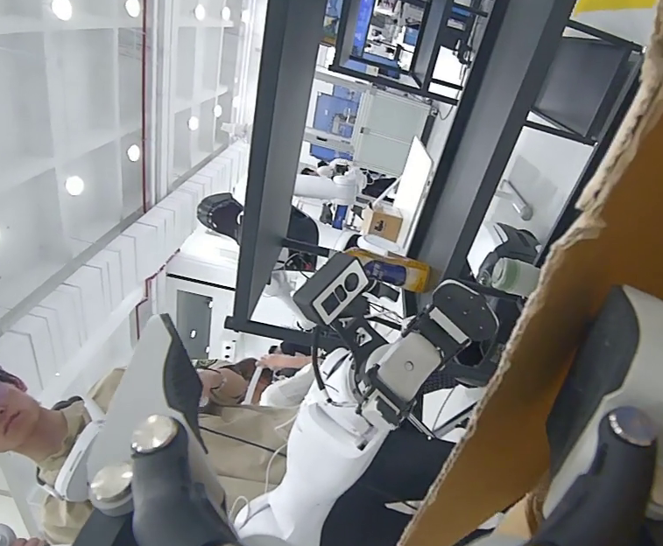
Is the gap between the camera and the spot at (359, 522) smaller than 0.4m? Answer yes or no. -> No.
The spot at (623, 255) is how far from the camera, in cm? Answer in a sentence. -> In camera coordinates, the spot at (623, 255) has a depth of 10.3cm.
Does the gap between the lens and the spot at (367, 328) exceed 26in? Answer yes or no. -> No.
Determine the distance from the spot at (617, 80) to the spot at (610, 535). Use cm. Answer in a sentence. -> A straight line from the spot at (617, 80) to the spot at (610, 535) would be 169.6cm long.
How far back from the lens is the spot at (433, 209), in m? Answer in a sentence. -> The spot at (433, 209) has a depth from the camera of 0.917m.
